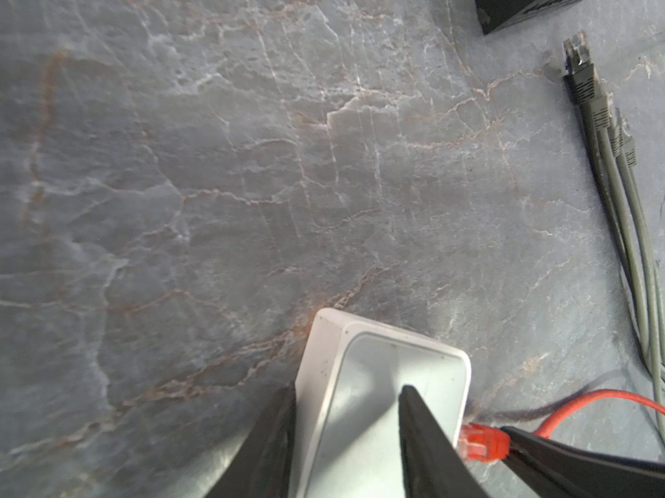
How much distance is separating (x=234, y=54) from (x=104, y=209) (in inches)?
2.37

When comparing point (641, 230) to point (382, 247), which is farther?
point (641, 230)

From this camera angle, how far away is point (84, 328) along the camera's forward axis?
3.08 inches

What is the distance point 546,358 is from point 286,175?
212 mm

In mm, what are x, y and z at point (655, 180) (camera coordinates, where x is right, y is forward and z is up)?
(352, 292, 70)

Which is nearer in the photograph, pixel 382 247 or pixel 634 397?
pixel 382 247

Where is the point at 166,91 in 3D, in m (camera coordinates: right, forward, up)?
(-0.049, 0.085, 0.044)

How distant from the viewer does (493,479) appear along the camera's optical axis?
0.547 ft

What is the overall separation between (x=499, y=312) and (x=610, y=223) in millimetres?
165

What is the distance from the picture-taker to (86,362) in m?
0.079

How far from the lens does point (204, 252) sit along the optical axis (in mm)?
91

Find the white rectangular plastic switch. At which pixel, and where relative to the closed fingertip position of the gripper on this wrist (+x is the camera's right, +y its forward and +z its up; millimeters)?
(361, 410), offset (7, -4, 1)

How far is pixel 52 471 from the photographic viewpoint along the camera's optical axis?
0.077m

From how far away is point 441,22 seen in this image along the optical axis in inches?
5.37

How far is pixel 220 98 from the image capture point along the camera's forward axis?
92 millimetres

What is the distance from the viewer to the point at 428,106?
0.439 ft

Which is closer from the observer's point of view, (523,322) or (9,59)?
(9,59)

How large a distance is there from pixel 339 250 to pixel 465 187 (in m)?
0.083
